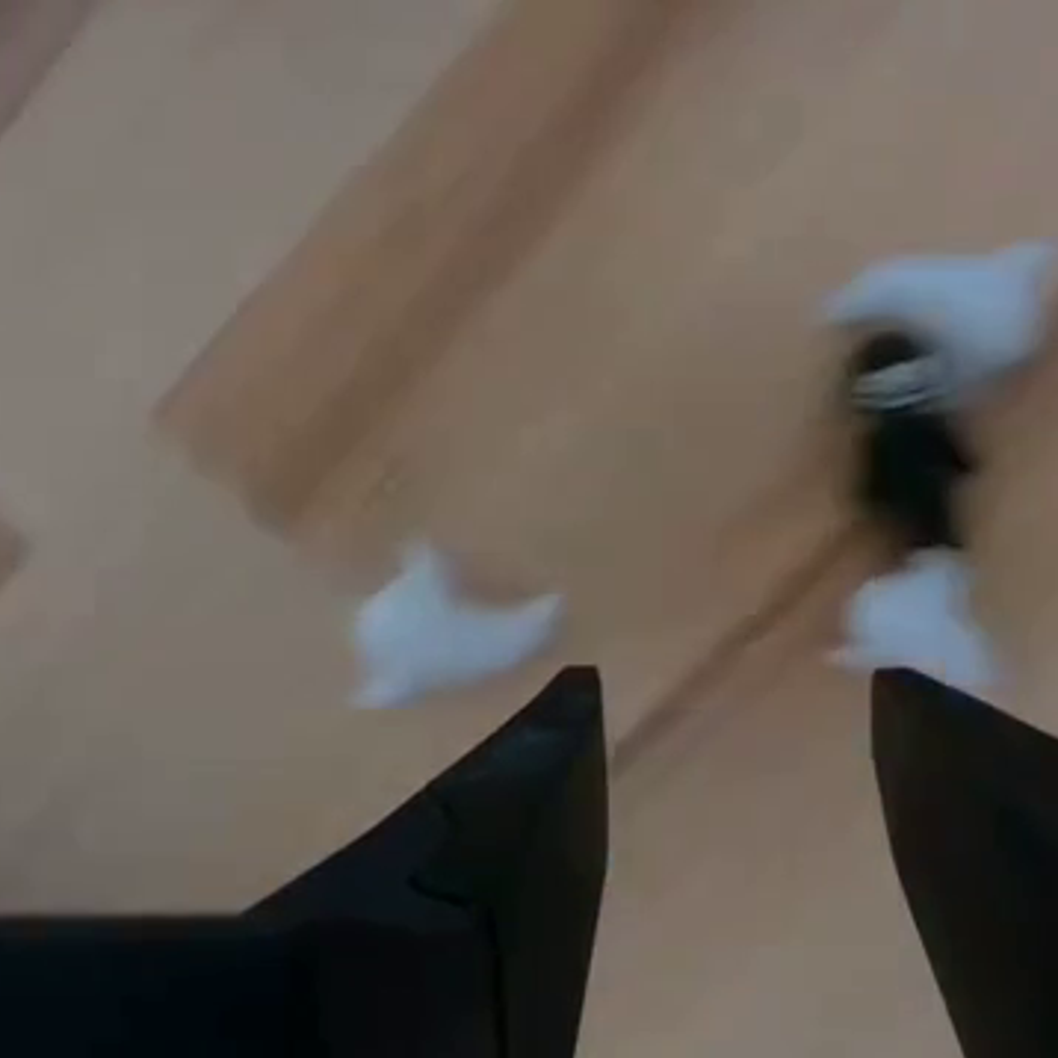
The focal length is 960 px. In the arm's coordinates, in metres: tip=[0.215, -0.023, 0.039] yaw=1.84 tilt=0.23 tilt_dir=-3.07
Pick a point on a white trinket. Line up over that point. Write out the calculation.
White trinket: at (441, 628)
Going straight down, the gripper lands at: (718, 618)
Error right in the image ≈ -0.045 m
Error up in the image ≈ 0.000 m
Image right, in the arm's axes = (cos(yaw), sin(yaw)) = (cos(1.84), sin(1.84)) = (-0.266, 0.964)
Image up, in the arm's axes = (-sin(yaw), cos(yaw)) = (-0.964, -0.266)
Move = error right × image right + error up × image up = -0.045 × (-0.266, 0.964) + 0.000 × (-0.964, -0.266) = (0.012, -0.043) m
Target = tip + move = (0.215, -0.023) + (0.012, -0.043) = (0.227, -0.066) m
Distance to move = √(0.012² + (-0.043)²) = 0.045 m
Lined up before the move (within 0.02 m)? 0.045 ≥ 0.02, so no
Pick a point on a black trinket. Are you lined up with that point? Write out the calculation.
Black trinket: at (905, 471)
Going straight down, the gripper lands at: (718, 618)
Error right in the image ≈ 0.028 m
Error up in the image ≈ 0.025 m
Image right, in the arm's axes = (cos(yaw), sin(yaw)) = (cos(1.84), sin(1.84)) = (-0.266, 0.964)
Image up, in the arm's axes = (-sin(yaw), cos(yaw)) = (-0.964, -0.266)
Move = error right × image right + error up × image up = 0.028 × (-0.266, 0.964) + 0.025 × (-0.964, -0.266) = (-0.032, 0.020) m
Target = tip + move = (0.215, -0.023) + (-0.032, 0.020) = (0.183, -0.003) m
Distance to move = √((-0.032)² + 0.020²) = 0.038 m
Lined up (within 0.02 m)? 0.038 ≥ 0.02, so no
